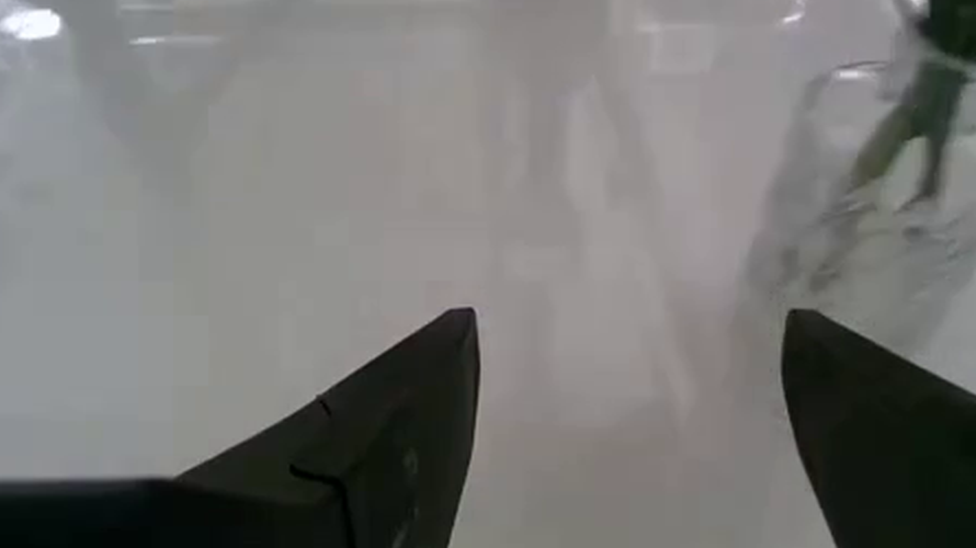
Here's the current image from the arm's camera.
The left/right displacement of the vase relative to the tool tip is 3.0 inches to the right.
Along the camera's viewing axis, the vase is 7.0 inches out.
